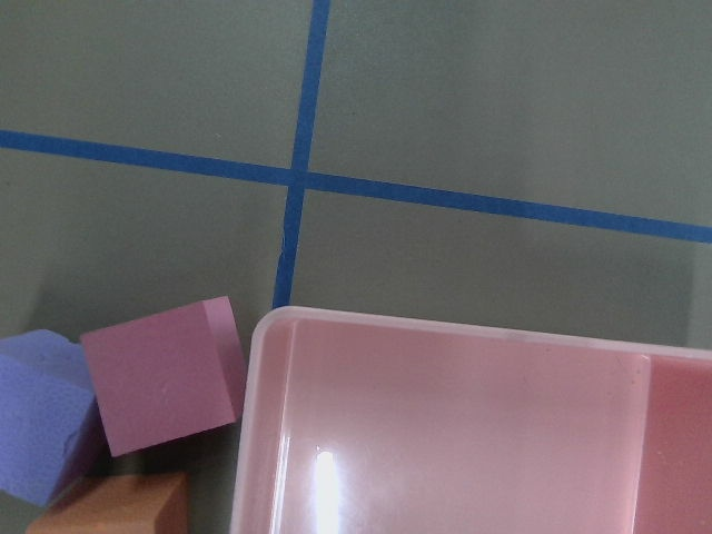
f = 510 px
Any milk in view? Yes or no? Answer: no
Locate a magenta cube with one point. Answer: (161,373)
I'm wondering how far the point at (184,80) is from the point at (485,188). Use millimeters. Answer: 191
